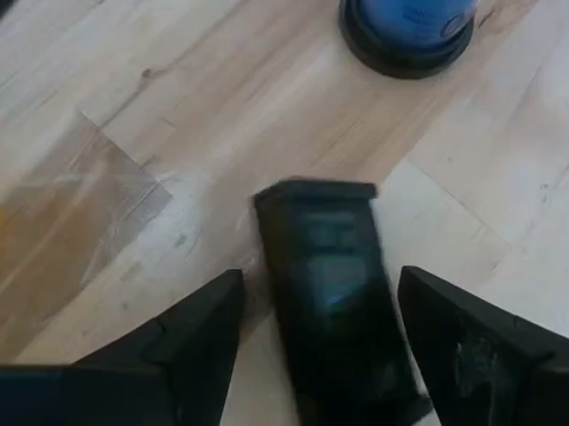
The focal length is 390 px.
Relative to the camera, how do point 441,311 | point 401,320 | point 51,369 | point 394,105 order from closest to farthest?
1. point 51,369
2. point 441,311
3. point 401,320
4. point 394,105

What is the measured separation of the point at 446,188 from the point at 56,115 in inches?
4.84

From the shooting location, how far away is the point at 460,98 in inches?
5.06

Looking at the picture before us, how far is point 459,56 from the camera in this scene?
12.8 cm

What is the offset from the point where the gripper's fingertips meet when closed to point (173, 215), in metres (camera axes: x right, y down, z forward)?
(-0.044, -0.019, 0.004)

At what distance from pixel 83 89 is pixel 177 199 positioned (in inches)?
1.81

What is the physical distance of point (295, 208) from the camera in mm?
104

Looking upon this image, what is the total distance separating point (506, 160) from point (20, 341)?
155 mm

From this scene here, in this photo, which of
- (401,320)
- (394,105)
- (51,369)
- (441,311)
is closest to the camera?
(51,369)

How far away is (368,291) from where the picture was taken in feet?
0.332

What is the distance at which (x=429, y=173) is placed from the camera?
122 millimetres

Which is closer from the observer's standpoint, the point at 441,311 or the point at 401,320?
the point at 441,311

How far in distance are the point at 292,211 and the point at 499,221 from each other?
2.70 inches

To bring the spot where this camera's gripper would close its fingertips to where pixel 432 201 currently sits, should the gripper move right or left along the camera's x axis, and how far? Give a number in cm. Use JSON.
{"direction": "right", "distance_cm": 3.5}

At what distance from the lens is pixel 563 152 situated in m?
0.127

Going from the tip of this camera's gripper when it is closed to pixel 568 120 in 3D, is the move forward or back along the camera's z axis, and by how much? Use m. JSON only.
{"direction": "forward", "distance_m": 0.021}

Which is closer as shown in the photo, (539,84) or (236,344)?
(236,344)

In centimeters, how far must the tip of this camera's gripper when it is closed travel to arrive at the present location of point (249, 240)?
2.5

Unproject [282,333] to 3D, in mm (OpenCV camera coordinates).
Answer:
(0, 33, 106)

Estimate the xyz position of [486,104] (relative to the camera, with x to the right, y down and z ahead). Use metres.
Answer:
(0.069, -0.037, 0.129)

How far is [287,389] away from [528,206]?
0.311 ft

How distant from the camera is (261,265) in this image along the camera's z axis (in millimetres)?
112

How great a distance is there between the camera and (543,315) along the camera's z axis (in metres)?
0.115

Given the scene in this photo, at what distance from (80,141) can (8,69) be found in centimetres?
3.3

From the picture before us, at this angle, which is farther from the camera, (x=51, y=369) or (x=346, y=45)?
(x=346, y=45)

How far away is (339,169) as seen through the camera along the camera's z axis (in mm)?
120

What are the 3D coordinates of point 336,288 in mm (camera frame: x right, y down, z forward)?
(13, 20, 99)
